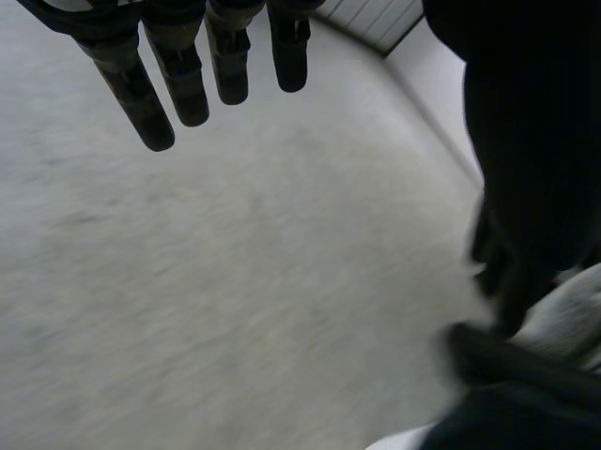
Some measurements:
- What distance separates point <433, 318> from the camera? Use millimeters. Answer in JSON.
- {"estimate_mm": 1122}
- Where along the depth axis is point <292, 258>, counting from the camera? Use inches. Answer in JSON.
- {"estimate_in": 34.2}
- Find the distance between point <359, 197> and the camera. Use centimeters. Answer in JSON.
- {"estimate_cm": 126.1}
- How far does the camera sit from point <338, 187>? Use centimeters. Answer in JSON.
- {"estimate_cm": 120.8}
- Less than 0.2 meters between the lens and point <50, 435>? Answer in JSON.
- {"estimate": false}
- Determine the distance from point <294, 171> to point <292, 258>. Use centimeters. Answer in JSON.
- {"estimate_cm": 32.7}
